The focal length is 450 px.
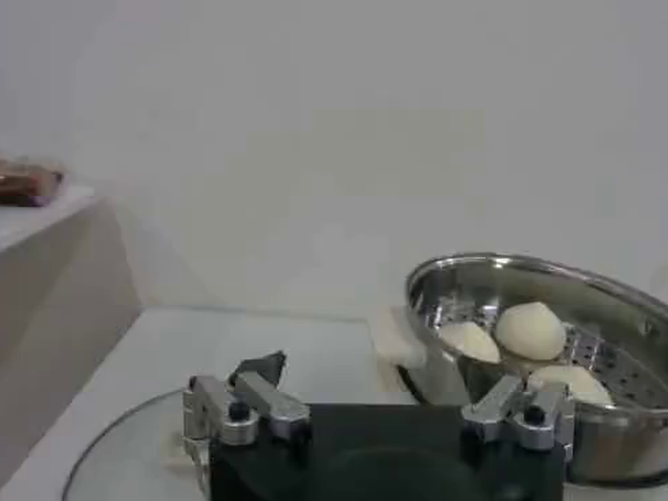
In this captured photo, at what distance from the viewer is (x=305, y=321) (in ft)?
2.613

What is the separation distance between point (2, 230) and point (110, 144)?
0.221m

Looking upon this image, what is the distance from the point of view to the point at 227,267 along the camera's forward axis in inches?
30.73

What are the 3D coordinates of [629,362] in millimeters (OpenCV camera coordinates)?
(330, 125, 485)

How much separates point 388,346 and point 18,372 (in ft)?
2.737

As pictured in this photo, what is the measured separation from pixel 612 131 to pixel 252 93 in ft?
1.792

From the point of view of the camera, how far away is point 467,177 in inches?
27.56

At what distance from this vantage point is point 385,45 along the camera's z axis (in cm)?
62.9

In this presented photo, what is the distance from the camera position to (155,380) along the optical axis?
24.87 inches

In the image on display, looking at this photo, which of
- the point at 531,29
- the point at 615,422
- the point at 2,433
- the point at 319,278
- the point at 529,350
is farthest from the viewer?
the point at 2,433

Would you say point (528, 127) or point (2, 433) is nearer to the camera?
point (528, 127)

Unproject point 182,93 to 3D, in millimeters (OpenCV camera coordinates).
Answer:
(-221, -231, 669)

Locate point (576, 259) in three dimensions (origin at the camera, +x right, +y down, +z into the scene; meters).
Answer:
(0.415, 0.015, 0.750)

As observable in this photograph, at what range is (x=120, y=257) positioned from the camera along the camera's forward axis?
78.3 centimetres

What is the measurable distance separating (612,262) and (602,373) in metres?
0.361

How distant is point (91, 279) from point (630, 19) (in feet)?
3.073

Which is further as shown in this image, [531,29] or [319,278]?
[319,278]

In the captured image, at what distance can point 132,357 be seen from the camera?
67.7 centimetres

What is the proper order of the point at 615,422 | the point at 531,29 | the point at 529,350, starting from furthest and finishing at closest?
the point at 531,29
the point at 529,350
the point at 615,422

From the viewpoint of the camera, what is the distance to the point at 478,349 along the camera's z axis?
42.1 cm

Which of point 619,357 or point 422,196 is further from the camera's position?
point 422,196

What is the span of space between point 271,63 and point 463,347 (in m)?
0.475

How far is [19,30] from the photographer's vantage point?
64.3 centimetres
